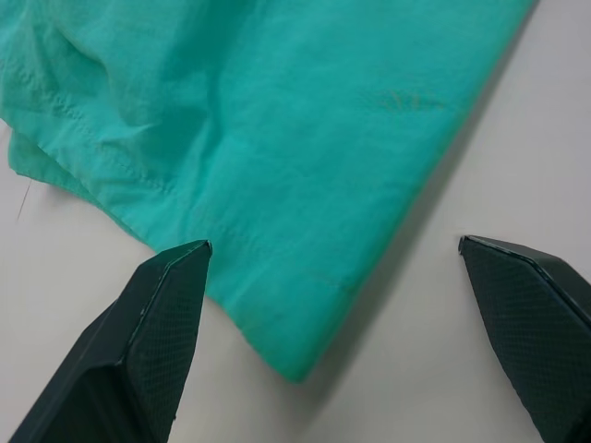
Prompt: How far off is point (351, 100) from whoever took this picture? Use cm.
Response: 10.2 cm.

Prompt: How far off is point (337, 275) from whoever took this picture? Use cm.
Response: 9.5 cm.

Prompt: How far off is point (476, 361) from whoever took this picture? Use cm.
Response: 8.9 cm.

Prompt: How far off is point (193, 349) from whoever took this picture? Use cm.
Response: 8.5 cm.

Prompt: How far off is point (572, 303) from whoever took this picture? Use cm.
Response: 6.3 cm.

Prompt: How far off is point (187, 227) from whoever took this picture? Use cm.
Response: 12.5 cm.

